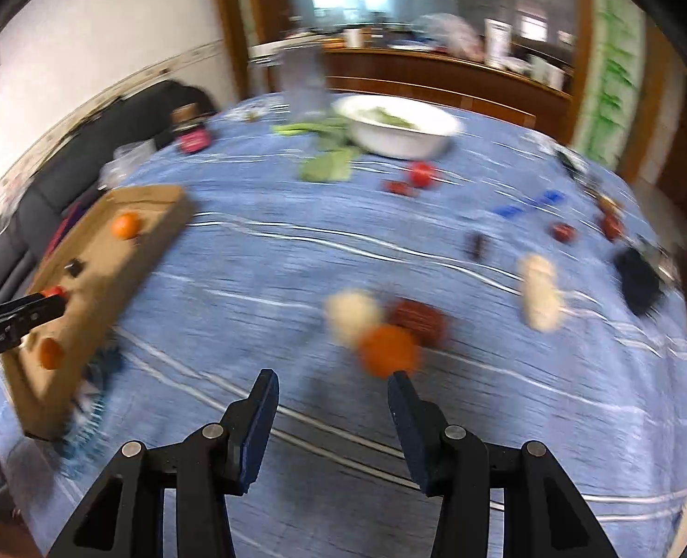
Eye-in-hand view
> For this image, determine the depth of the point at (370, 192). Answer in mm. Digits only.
282
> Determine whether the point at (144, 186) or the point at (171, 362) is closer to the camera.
point at (171, 362)
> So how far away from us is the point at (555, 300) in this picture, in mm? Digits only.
158
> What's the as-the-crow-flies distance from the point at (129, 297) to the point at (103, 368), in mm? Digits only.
73
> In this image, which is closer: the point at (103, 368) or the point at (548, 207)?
point at (103, 368)
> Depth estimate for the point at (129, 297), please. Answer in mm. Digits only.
215
